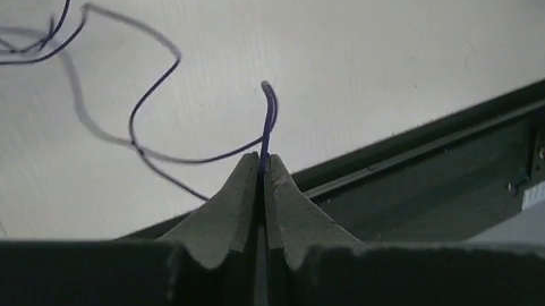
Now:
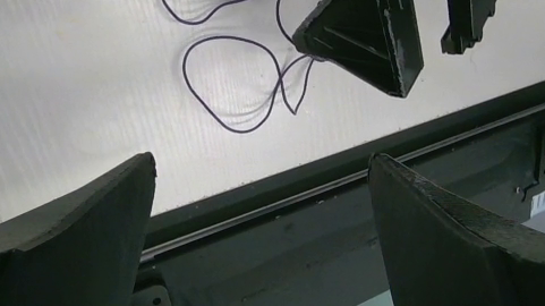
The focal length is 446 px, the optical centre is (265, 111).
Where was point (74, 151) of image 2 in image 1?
[70, 170]
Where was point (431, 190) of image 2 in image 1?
on the gripper
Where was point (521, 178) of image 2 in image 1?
[514, 175]
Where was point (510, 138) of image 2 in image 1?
[504, 138]
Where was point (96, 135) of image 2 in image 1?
[91, 154]
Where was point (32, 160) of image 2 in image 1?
[29, 180]
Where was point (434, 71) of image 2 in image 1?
[428, 77]
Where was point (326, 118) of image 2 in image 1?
[319, 127]
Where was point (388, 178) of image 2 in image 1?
on the gripper
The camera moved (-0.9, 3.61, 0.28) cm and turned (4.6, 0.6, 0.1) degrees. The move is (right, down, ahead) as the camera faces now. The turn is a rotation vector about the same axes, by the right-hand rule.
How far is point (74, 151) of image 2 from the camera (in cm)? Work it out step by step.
In image 1: (70, 170)
Lens distortion: small
With the camera's turn undone = (70, 170) rotated by (-4.6, -0.6, -0.1) degrees = (62, 208)
Disparity in y = 208 - 151 = 57 px
Pixels from centre = 208 - 111 = 97 px
Depth = (focal length * move down - pixels from centre * move ahead) / disparity = (446 * 3.61 - 97 * 0.28) / 57 = (1610.06 - 27.16) / 57 = 1582.9 / 57 = 27.8 cm
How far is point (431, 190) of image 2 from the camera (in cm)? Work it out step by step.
In image 1: it moves with the camera, so can't triangulate
Estimated depth ≈ 10.6 cm
